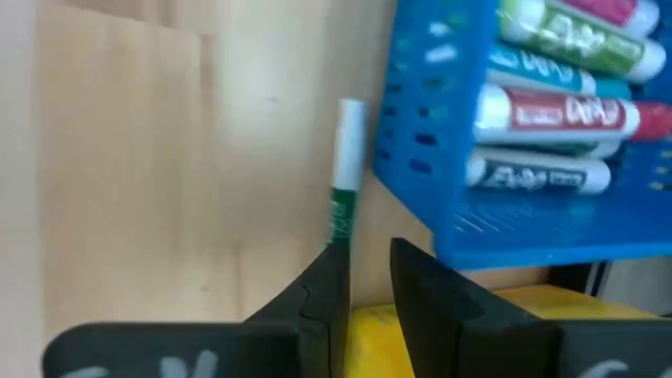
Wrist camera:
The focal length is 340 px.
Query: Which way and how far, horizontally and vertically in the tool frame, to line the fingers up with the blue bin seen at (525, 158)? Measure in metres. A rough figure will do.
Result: right by 0.06, then up by 0.02
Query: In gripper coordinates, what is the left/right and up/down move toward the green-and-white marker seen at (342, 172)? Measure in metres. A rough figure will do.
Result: left by 0.01, then up by 0.02
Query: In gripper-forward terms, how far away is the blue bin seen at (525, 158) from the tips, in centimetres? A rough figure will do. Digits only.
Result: 3
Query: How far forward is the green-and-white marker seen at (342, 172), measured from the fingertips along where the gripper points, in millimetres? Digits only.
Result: 16
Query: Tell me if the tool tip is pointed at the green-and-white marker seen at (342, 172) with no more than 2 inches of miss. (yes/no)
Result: yes
